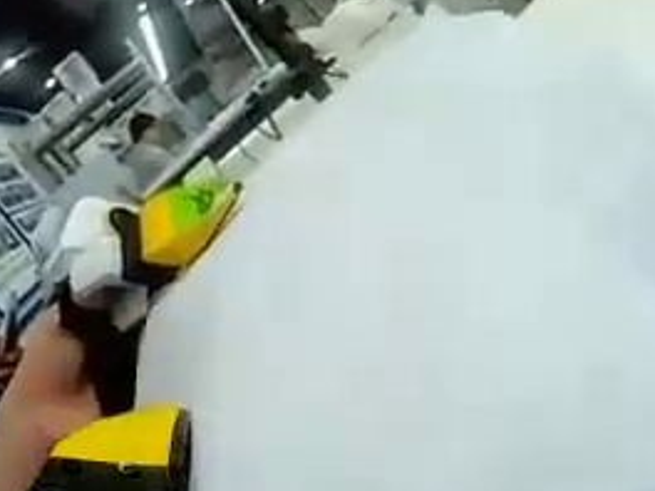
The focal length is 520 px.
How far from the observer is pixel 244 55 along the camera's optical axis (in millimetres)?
678

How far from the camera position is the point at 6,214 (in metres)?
3.041

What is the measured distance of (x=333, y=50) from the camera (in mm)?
1994

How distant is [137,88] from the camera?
4361 millimetres

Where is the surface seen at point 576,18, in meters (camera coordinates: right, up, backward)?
(0.262, 0.206, -0.445)

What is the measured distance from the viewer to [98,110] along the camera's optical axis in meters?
4.337

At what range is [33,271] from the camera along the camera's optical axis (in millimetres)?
2883

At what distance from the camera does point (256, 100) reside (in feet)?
2.119

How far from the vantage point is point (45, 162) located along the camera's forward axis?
4311 millimetres

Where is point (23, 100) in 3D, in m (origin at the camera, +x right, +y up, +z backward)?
(-2.905, 1.382, -4.304)

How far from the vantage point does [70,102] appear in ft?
13.586
